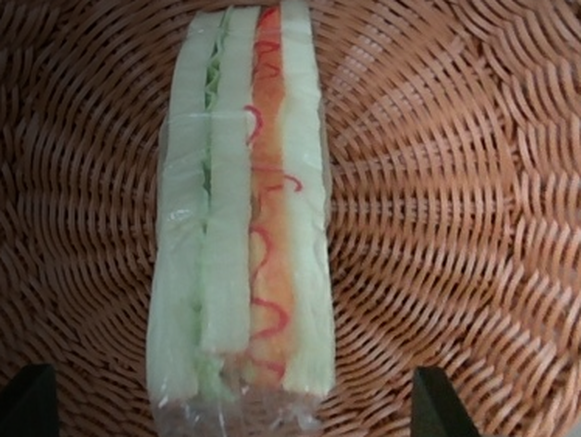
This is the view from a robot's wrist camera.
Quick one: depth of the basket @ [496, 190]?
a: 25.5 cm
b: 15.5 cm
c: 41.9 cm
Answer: a
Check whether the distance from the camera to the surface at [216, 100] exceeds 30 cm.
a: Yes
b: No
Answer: b
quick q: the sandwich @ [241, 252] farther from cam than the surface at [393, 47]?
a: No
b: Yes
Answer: a
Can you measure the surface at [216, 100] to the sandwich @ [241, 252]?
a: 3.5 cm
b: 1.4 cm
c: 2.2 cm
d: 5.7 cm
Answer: d
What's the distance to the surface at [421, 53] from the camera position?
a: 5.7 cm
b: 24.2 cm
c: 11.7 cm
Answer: b
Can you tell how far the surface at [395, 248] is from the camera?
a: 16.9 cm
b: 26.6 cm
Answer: b
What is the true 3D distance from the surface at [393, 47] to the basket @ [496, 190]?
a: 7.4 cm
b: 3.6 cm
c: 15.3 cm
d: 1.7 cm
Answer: a
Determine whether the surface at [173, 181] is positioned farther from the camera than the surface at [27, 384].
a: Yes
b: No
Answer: a
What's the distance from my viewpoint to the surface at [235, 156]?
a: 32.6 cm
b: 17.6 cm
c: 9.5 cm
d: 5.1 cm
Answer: b
